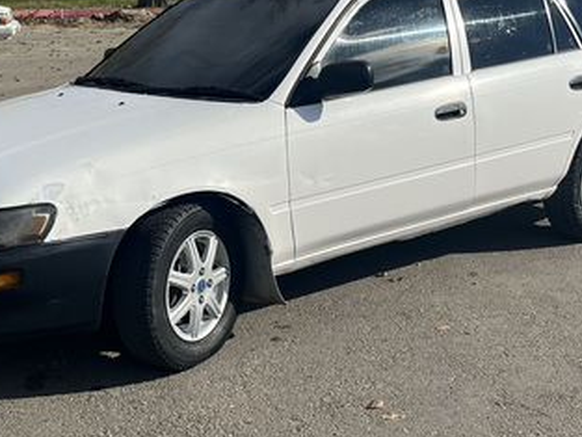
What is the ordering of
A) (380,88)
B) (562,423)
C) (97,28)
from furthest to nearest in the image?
(97,28), (380,88), (562,423)

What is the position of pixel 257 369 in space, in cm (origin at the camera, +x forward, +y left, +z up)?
(441, 15, -65)

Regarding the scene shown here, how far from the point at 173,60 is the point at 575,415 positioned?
2.56m

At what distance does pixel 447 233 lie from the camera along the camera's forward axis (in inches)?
253

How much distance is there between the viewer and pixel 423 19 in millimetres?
5182

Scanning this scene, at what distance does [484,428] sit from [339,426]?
1.76 feet

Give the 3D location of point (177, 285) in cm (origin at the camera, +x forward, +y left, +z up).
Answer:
(425, 47, -28)

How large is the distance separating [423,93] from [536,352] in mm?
1368

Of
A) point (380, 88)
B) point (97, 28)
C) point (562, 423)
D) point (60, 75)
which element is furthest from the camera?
point (97, 28)

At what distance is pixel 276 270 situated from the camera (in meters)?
4.59

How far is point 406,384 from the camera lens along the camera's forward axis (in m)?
4.24

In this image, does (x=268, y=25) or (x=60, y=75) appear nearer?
(x=268, y=25)

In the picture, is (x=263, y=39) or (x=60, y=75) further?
(x=60, y=75)

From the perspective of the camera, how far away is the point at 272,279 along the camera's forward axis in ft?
14.8

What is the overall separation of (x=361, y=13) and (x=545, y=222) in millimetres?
2337

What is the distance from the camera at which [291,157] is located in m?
4.53

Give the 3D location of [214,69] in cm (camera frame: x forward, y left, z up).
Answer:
(486, 37, 71)

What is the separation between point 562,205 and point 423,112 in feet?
4.63

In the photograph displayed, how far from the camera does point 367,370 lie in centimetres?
437

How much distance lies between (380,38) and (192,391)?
6.44ft

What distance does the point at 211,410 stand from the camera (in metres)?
4.03

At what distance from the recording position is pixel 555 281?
17.9ft

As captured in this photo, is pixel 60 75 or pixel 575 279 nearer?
pixel 575 279
